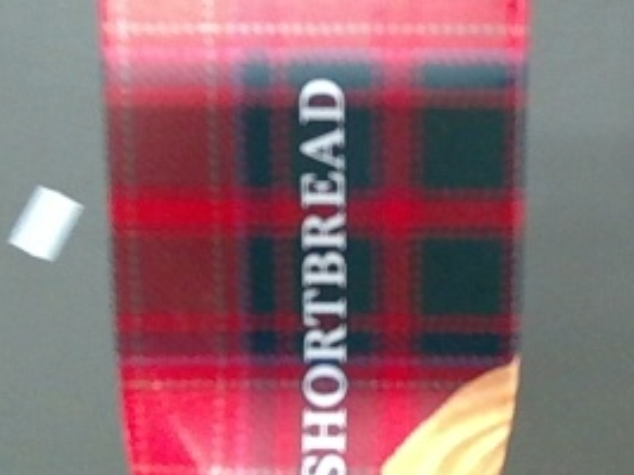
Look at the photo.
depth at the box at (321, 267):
9 cm
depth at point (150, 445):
9 cm
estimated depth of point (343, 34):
8 cm
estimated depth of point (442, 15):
8 cm
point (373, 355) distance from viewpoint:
9 cm
